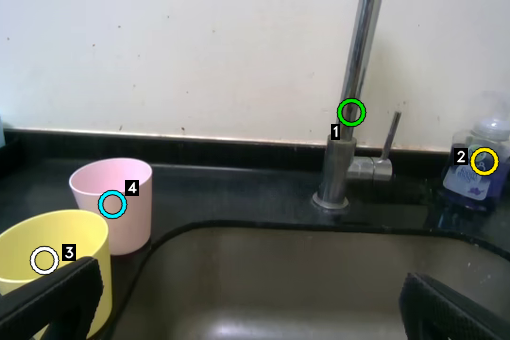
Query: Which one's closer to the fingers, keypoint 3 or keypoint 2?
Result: keypoint 3
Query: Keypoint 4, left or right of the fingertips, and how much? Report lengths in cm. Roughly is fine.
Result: left by 13cm
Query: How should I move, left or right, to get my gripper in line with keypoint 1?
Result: right
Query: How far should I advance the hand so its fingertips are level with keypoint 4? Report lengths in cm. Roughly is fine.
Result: 13cm
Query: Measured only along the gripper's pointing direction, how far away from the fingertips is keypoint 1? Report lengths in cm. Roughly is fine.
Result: 26cm
